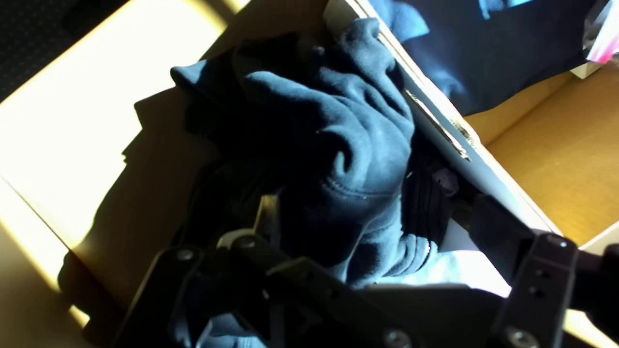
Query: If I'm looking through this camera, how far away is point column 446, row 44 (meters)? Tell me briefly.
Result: The distance between the lens and point column 446, row 44 is 0.446 m.
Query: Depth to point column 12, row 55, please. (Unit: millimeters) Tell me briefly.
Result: Along the camera's viewing axis, point column 12, row 55 is 933 mm out.
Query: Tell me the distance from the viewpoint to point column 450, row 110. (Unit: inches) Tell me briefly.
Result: Point column 450, row 110 appears at a camera distance of 11.1 in.
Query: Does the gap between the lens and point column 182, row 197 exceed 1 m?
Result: no
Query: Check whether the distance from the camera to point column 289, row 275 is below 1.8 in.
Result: no
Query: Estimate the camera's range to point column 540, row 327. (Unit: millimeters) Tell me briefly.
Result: The camera sees point column 540, row 327 at a depth of 72 mm.
